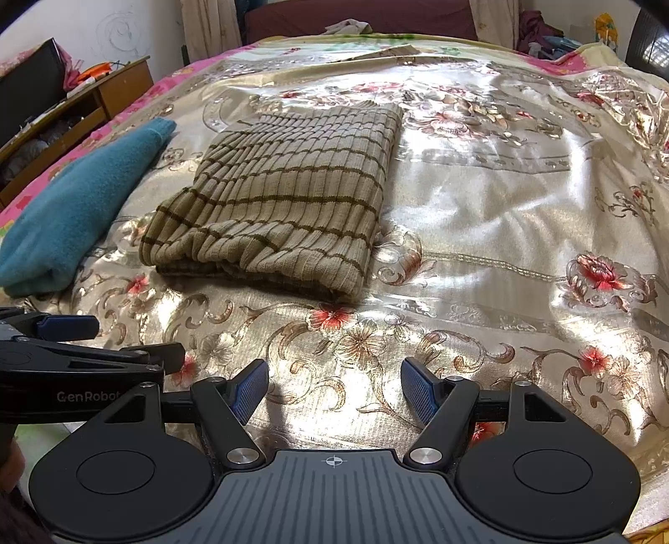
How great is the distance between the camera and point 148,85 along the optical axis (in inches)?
43.73

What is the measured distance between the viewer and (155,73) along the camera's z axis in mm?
1552

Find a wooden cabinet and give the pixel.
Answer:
(84,109)

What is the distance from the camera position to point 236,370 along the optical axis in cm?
17.5

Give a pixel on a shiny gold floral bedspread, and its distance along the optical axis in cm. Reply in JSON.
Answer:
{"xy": [501, 234], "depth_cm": 23.8}

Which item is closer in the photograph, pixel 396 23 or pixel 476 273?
pixel 476 273

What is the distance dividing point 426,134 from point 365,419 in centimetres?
34.1

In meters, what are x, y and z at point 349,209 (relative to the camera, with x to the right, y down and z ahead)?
(0.009, -0.055, 0.215)

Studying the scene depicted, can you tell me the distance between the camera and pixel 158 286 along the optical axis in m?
0.226

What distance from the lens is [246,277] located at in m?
0.209

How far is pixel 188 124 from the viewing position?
1.424 ft

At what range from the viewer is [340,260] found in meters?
0.187

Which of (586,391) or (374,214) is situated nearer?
(586,391)

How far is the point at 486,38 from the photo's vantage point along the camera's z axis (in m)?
1.294

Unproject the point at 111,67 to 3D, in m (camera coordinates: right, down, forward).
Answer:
(-1.165, -1.138, 0.980)

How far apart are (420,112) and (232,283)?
367 millimetres

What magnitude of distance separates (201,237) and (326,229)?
0.088 metres

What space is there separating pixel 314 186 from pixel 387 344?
0.128m

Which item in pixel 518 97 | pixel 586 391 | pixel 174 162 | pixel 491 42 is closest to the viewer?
pixel 586 391
